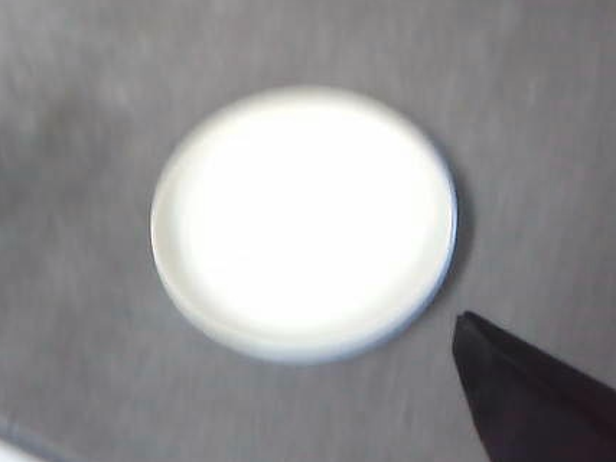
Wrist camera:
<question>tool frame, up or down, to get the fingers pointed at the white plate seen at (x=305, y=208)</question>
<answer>down</answer>
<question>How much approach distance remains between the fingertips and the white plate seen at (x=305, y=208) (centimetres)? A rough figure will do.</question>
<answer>33</answer>
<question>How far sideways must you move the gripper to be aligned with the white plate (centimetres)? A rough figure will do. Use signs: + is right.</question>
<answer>7</answer>
